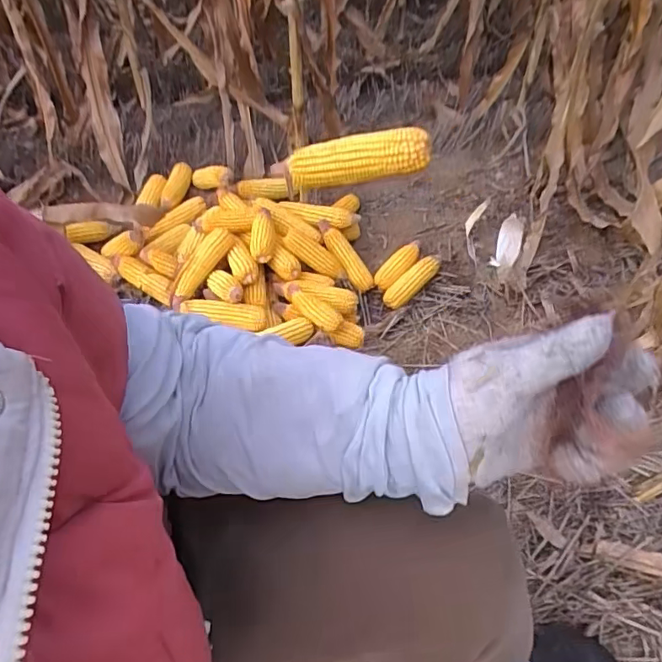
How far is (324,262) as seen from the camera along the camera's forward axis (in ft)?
3.922

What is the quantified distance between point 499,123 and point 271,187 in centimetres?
74.2

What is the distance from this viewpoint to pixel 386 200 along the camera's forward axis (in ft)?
4.474

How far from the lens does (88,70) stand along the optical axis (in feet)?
4.791

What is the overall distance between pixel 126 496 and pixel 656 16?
1.727m

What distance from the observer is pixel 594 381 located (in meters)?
0.303

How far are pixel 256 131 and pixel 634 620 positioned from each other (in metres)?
1.503

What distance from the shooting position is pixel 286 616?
39.4cm

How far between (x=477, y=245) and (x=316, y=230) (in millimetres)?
402

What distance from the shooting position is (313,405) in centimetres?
34.1

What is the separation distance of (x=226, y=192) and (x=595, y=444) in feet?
3.812

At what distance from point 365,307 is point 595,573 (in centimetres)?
69.6

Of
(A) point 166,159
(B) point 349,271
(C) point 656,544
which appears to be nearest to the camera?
(C) point 656,544

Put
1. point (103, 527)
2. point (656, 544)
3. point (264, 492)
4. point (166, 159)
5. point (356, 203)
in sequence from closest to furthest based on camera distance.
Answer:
1. point (103, 527)
2. point (264, 492)
3. point (656, 544)
4. point (356, 203)
5. point (166, 159)

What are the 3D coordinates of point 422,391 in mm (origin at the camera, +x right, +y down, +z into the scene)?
(56, 37, 325)

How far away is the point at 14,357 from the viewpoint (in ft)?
0.590

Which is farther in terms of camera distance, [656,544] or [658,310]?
[658,310]

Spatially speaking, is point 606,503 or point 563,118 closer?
point 606,503

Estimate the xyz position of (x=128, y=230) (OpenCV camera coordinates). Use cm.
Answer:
(-45.4, -22.6, 118.2)

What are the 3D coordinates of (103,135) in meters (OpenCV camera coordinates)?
(-0.655, -0.563, 1.515)

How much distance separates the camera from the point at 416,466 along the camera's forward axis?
320mm

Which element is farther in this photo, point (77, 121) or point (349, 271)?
point (77, 121)

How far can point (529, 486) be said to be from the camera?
2.978 ft
